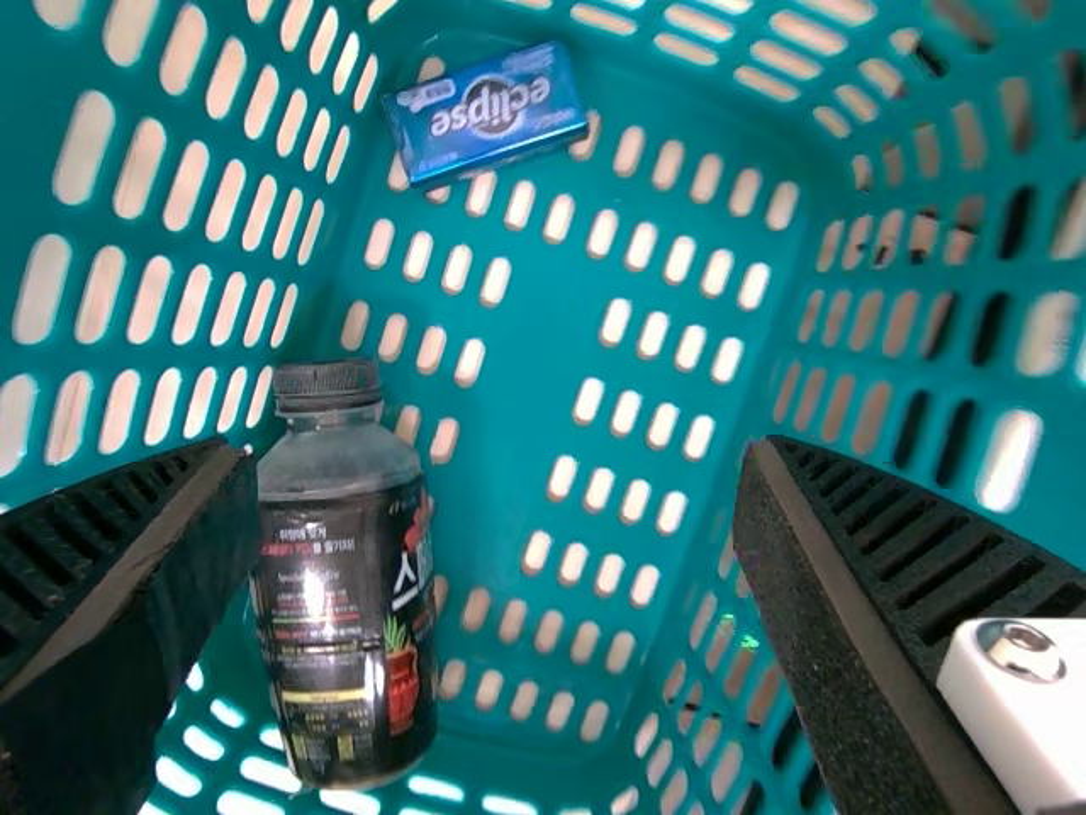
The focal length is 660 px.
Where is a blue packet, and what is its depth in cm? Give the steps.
Pixel: (472, 119)
Edge pixels: (398, 144), (573, 86)
Size in pixels = sqrt((573 - 398)^2 + (144 - 86)^2) = 184 px
Actual size: about 7.3 cm
Depth = focal length * actual size / size in pixels = 660 * 7.3 / 184 = 26.2 cm
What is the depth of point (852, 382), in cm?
22.9
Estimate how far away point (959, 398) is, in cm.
17.9
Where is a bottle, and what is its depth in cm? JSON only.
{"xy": [345, 607], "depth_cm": 23.8}
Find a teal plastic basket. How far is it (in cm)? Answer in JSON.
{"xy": [811, 230], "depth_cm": 28.7}
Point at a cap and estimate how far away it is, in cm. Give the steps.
Pixel: (307, 386)
Edge pixels: (274, 390), (378, 382)
Size in pixels = sqrt((378 - 274)^2 + (390 - 382)^2) = 104 px
Actual size: about 3.9 cm
Depth = focal length * actual size / size in pixels = 660 * 3.9 / 104 = 24.8 cm
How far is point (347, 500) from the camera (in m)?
0.24
